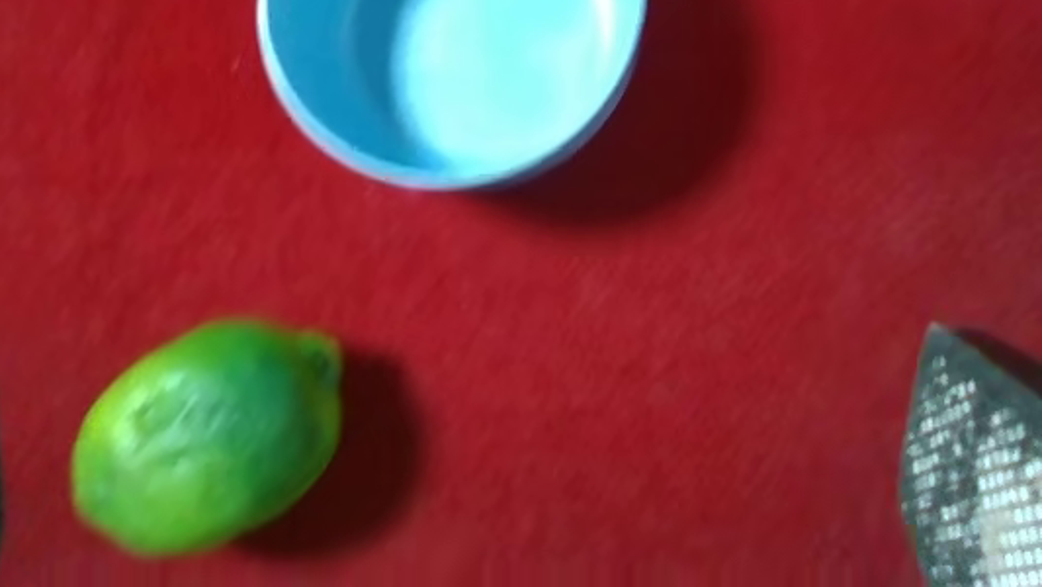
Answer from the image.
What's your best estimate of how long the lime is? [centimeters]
approx. 8.7 cm
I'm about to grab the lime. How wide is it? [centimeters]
approx. 5.9 cm
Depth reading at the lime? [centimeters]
approx. 33.1 cm
